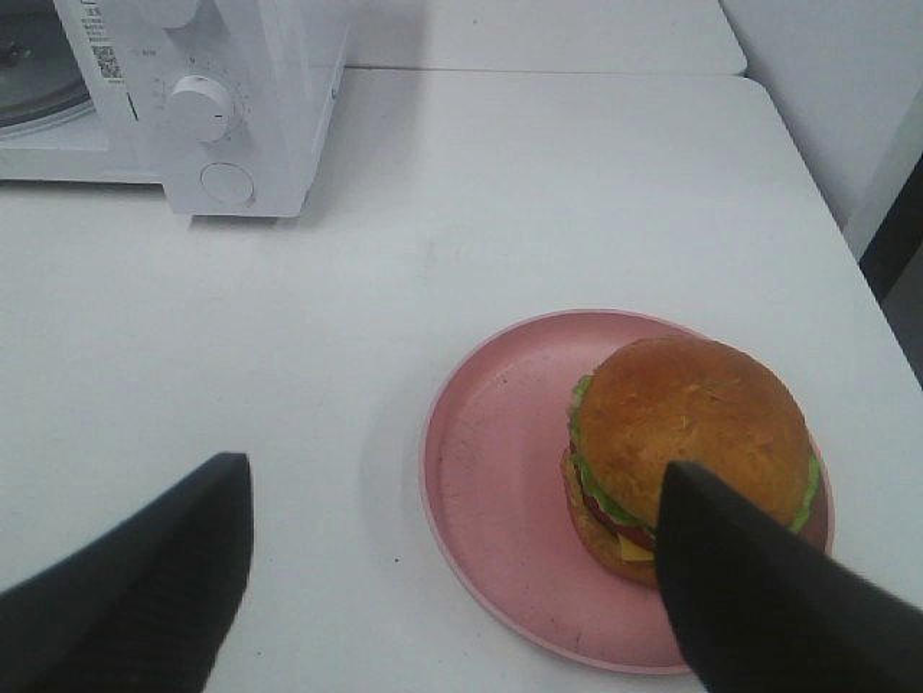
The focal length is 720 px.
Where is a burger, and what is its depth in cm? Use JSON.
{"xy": [671, 397], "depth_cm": 29.1}
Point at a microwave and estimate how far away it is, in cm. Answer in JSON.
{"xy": [204, 100], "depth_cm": 43.5}
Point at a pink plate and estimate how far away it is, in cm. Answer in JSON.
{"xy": [492, 487], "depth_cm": 38.4}
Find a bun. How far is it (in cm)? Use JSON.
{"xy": [600, 542], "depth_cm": 33.9}
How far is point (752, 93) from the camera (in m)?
0.669
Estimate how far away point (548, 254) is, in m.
0.520
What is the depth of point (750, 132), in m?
0.628
